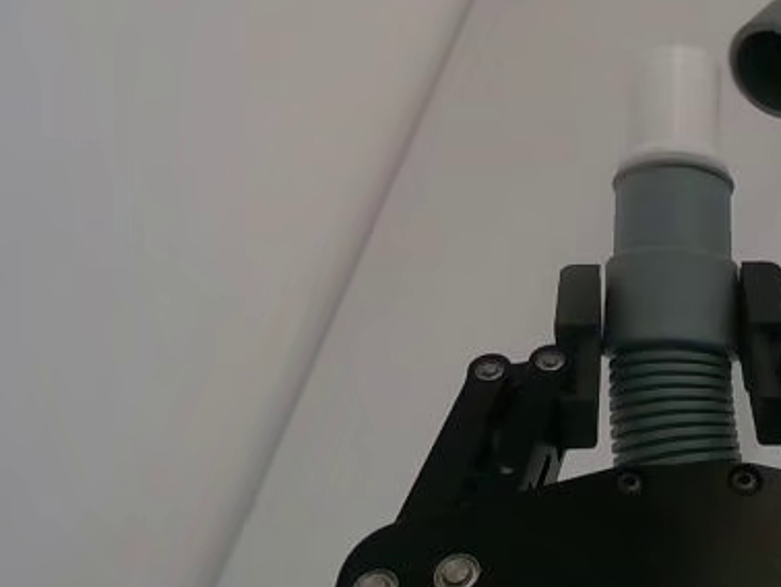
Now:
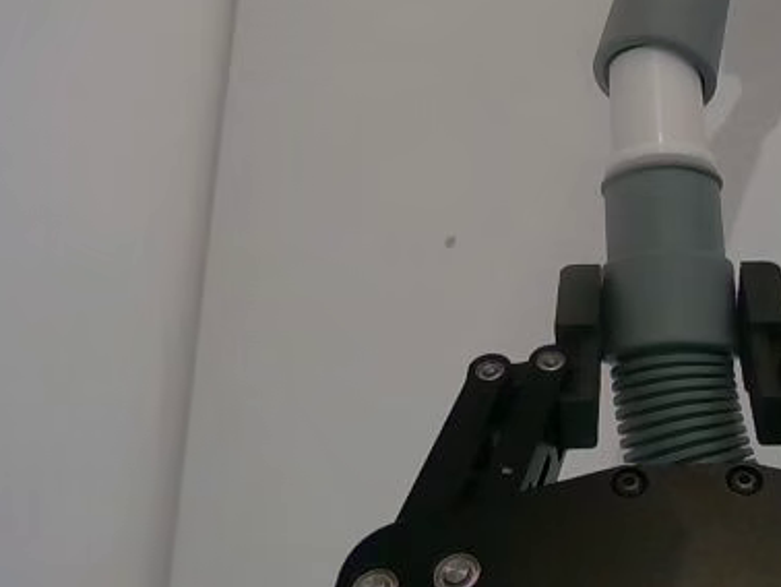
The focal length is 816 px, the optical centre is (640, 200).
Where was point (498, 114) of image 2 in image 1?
hidden
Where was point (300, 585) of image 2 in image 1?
hidden
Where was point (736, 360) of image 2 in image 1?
on the gripper
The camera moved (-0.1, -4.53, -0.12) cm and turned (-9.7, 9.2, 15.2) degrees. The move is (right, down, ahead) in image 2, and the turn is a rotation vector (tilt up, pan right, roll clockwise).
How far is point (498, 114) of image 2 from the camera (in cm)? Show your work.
In image 1: hidden, so can't triangulate
Depth ~ 39.4 cm
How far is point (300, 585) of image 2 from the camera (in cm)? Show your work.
In image 1: hidden, so can't triangulate
Depth ~ 30.9 cm
